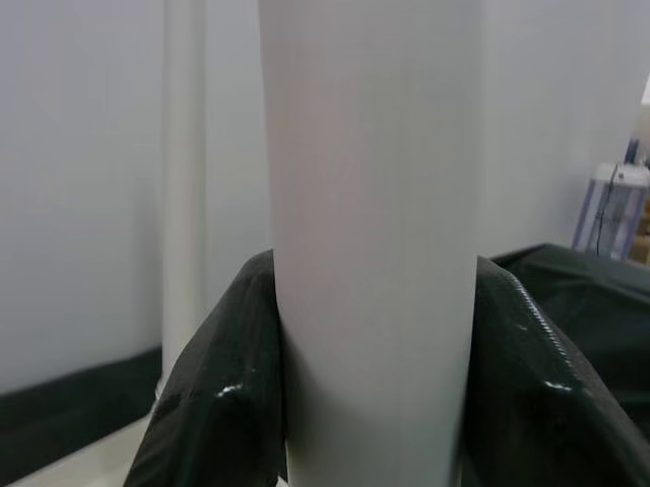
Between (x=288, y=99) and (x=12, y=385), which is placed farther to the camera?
(x=12, y=385)

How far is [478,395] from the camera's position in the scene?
0.06 meters

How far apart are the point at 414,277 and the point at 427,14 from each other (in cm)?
3.6

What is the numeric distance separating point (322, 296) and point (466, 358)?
0.03m

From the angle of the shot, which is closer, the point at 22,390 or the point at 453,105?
the point at 453,105

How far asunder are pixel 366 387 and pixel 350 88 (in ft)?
0.14

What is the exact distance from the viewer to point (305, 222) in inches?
2.39

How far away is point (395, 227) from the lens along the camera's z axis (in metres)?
0.06

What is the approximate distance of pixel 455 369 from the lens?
2.50 inches

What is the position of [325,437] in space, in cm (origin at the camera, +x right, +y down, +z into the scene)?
(-0.1, 3.2, 6.6)

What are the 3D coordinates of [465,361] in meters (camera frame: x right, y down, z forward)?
(0.022, 0.019, 0.065)

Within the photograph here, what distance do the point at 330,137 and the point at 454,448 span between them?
5.4 centimetres

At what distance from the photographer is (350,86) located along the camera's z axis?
0.185 feet

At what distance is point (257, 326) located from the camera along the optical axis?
63mm

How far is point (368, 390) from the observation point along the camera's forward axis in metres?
0.06

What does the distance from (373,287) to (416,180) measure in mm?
16

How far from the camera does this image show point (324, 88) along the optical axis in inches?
2.26

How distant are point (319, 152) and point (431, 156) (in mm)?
16

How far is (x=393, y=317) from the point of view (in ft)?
0.19

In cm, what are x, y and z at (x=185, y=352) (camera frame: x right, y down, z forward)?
(-2.2, 1.7, 6.1)

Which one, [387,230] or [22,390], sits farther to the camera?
[22,390]
